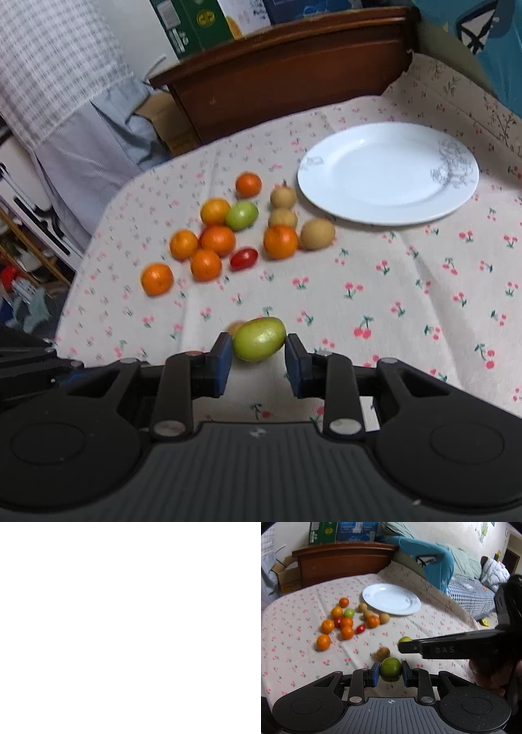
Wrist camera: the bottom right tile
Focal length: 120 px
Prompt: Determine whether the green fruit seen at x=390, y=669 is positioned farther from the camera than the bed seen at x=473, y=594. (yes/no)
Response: No.

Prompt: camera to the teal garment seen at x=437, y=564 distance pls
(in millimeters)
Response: 369 mm.

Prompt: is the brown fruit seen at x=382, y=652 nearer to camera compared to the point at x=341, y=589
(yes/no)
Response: Yes.

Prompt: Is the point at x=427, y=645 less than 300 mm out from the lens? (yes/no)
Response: Yes.

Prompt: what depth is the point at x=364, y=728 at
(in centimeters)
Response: 4.0 cm.

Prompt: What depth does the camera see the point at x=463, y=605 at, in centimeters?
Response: 64.7 cm.

